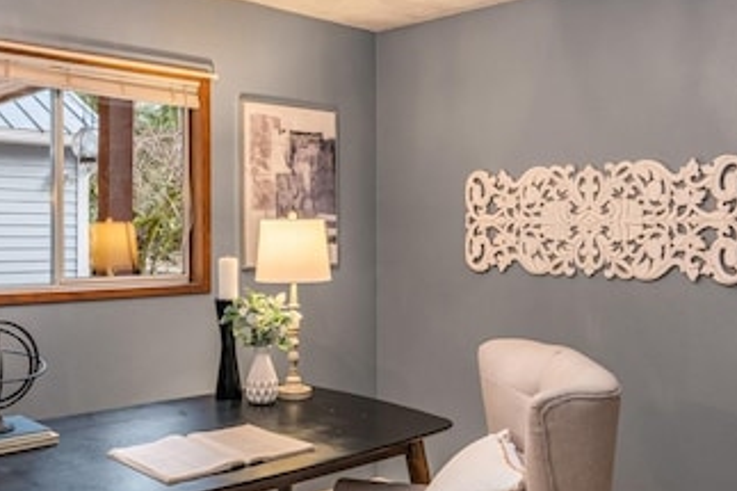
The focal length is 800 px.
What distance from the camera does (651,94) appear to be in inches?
125

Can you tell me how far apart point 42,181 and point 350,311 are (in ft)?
5.41

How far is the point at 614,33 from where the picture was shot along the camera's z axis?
10.8ft

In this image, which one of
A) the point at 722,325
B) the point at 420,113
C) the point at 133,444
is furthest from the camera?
the point at 420,113

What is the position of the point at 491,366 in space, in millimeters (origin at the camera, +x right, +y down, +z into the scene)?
(359, 358, 2355)

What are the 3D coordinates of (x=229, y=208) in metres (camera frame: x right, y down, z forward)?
(-0.62, -0.16, 3.52)

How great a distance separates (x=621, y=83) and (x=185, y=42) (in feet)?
5.85

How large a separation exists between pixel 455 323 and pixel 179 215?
54.8 inches

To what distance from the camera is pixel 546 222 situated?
346 centimetres

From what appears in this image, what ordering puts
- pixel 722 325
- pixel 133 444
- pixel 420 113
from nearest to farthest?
1. pixel 133 444
2. pixel 722 325
3. pixel 420 113

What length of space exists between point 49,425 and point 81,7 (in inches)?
63.5

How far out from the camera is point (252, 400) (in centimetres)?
274

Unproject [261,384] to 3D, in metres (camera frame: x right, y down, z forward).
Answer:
(-0.38, 0.49, 2.75)

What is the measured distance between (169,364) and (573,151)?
191 centimetres

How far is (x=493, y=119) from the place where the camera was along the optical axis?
12.1ft

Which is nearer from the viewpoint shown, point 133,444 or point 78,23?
point 133,444

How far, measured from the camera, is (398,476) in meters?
4.09

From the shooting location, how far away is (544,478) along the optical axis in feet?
5.39

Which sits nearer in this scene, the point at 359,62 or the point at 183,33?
the point at 183,33

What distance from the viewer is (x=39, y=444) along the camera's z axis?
213cm

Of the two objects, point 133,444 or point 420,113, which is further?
point 420,113

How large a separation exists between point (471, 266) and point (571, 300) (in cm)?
53

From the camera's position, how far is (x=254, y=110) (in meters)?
3.63
